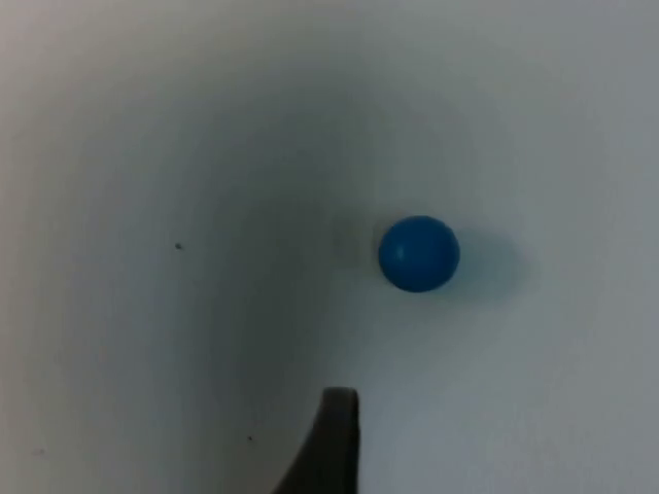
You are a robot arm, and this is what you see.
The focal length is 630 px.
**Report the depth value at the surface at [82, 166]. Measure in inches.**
14.5 in

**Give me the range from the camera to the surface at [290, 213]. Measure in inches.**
14.3 in

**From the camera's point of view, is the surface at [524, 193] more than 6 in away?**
Yep

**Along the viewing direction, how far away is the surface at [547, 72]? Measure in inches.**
14.2 in

